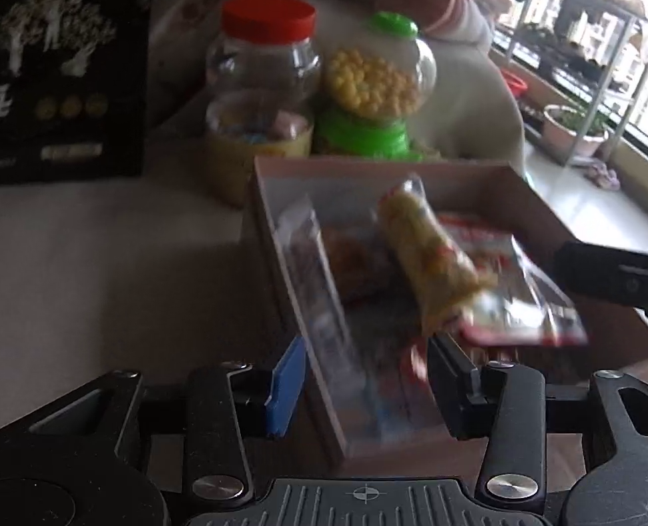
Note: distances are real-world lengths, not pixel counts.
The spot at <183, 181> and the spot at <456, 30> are 28.0 centimeters apart.
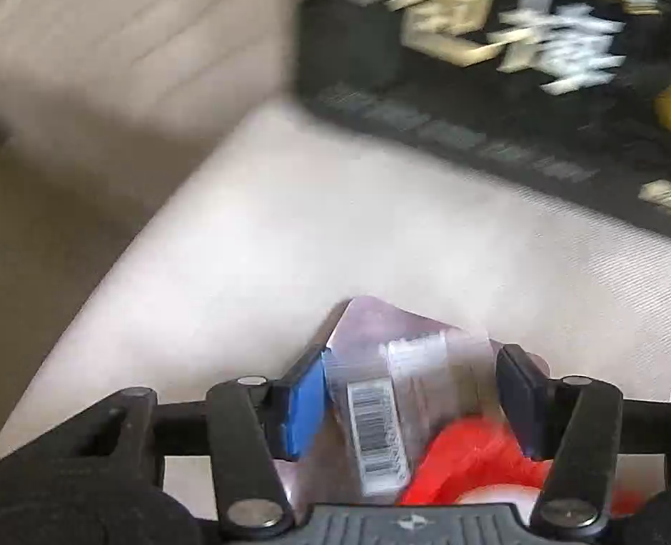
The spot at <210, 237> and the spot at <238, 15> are 28.7 centimeters apart.
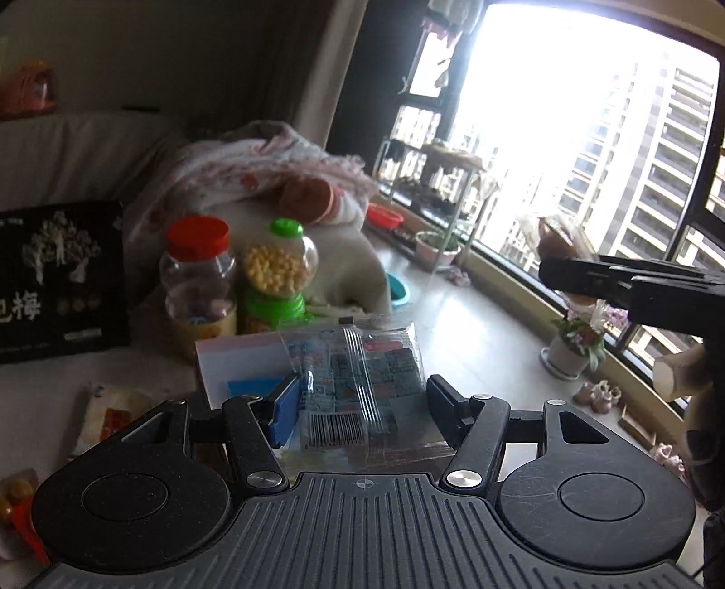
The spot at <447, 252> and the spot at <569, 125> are 140.1 centimeters apart.
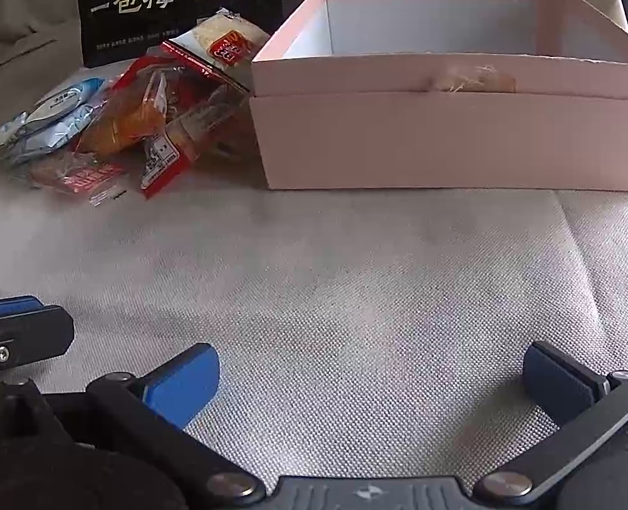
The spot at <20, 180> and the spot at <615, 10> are 56.3 centimeters apart.
